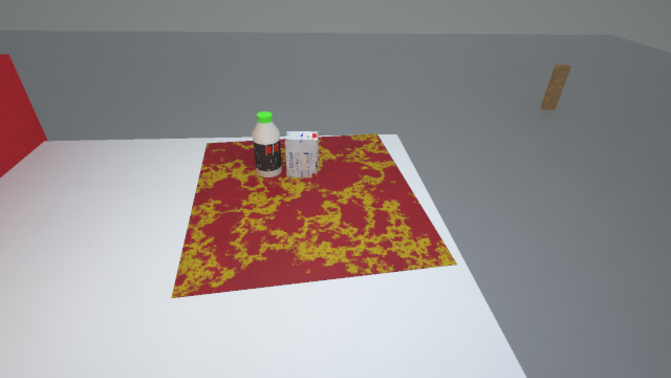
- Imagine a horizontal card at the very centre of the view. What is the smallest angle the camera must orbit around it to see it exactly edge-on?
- 34°
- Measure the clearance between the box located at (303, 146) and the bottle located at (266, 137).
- 14 millimetres
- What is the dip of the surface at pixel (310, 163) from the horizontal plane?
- 90°
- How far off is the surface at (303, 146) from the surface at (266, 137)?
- 76 millimetres
